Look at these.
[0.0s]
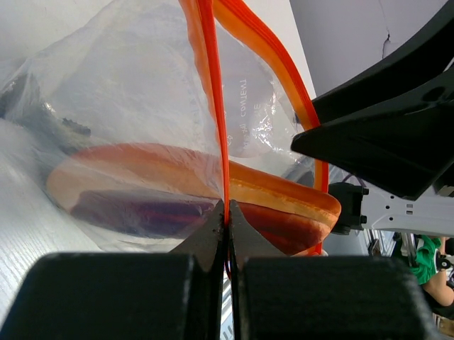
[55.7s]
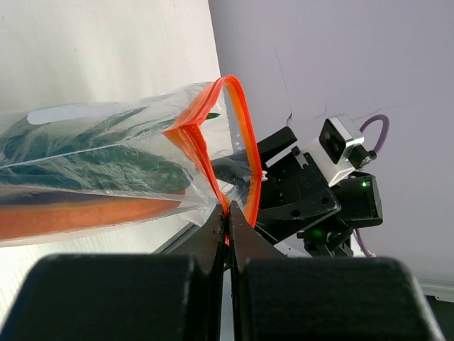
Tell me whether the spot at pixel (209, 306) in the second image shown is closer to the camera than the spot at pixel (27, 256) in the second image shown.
yes
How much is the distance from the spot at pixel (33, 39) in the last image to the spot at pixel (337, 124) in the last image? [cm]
34.5cm
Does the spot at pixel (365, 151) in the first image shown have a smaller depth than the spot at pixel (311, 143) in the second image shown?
yes
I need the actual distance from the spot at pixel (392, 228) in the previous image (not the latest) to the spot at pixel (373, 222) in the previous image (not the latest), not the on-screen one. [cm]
2.9cm
